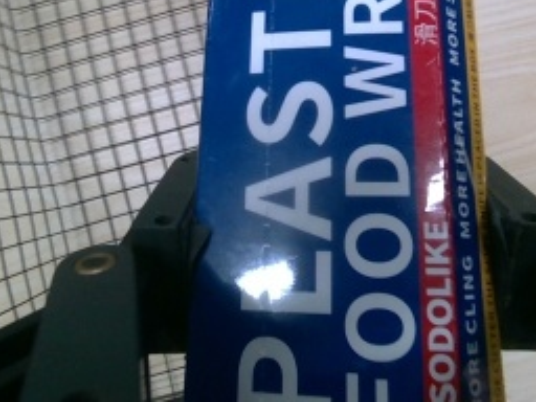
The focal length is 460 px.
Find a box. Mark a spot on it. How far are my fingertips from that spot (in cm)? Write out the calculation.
Where the fingertips would meet: at (323, 181), depth ≈ 11.4 cm
Box: at (344, 308), depth ≈ 7.2 cm
Forward = object depth − fingertip depth = 7.2 − 11.4 = -4.2 cm
Right of the fingertips ≈ 0.0 cm
Down from the fingertips ≈ 1.8 cm
Distance = √(forward² + right² + down²) = √((-4.2)² + 0.0² + 1.8²) = 4.6 cm
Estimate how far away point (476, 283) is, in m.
0.072
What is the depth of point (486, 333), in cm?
7.1
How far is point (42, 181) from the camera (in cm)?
26.0
